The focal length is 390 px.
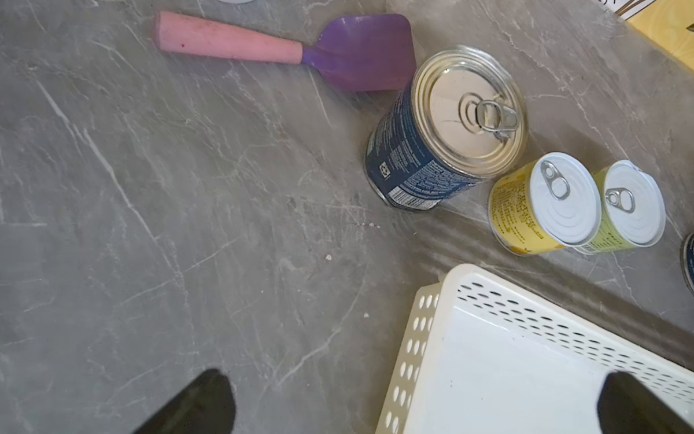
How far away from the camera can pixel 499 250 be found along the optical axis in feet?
1.129

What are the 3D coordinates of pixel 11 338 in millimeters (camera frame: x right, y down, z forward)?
(-185, 62, 261)

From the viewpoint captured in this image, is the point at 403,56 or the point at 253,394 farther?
the point at 403,56

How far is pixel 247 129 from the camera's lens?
1.020 ft

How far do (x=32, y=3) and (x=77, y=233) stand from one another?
15.6cm

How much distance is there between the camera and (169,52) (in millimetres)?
307

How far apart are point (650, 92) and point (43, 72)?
2.031ft

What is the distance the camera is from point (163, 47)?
282 millimetres

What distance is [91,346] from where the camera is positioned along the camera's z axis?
0.879 feet

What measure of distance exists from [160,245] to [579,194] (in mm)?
320

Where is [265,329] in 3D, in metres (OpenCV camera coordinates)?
(-0.053, 0.071, 0.289)

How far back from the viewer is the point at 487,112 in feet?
0.793

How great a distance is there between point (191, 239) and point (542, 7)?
44.2 cm

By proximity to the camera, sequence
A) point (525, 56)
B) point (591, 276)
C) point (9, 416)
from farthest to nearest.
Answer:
point (525, 56) → point (591, 276) → point (9, 416)

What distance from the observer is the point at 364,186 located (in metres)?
0.325

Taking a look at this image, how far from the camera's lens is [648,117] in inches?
16.88

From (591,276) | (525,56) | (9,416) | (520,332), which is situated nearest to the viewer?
(9,416)

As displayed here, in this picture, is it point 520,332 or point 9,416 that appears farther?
point 520,332

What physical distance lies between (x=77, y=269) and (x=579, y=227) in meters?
0.355

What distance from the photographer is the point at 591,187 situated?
305 mm

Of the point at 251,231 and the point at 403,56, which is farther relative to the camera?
the point at 403,56

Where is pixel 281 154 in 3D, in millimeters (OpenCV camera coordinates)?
(-49, -48, 314)

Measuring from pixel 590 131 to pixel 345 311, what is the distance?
0.333 meters
